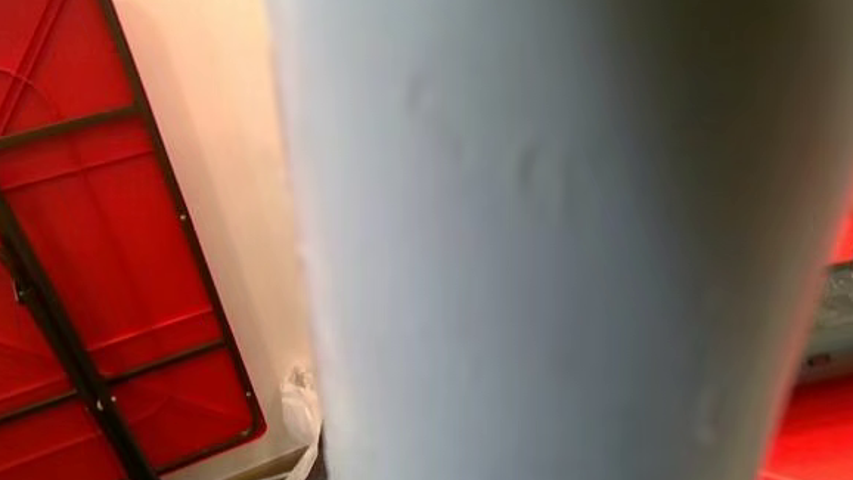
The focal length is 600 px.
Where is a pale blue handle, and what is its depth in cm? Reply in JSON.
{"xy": [506, 303], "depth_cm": 4.5}
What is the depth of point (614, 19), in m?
0.04
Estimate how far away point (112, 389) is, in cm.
92.9
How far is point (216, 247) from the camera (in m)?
0.95
